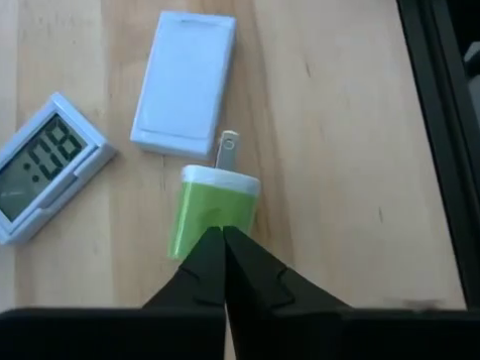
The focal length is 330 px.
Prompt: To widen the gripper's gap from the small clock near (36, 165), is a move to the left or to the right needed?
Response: right

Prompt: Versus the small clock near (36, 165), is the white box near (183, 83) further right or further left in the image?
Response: right

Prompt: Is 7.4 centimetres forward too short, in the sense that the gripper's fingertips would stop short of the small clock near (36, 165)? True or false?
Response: false

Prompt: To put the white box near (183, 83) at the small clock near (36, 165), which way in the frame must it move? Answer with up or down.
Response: down

